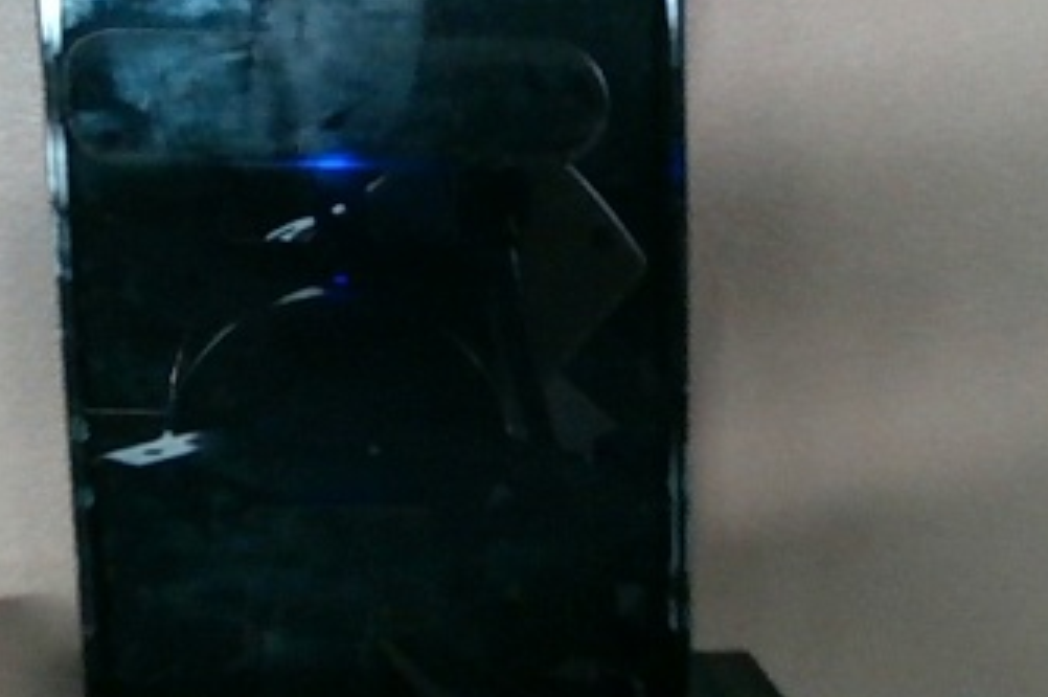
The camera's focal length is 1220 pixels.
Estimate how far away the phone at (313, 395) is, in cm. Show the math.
Real span ≈ 7.1 cm
Edges: (69, 400), (684, 388)
Span in pixels = √((684 - 69)² + (400 - 388)²) = 615 px
Depth = focal length · real span / span in pixels = 1220 · 7.1 / 615 = 14.1 cm
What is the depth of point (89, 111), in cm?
13.6
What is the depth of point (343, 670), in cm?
14.2
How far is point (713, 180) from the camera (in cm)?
14.7
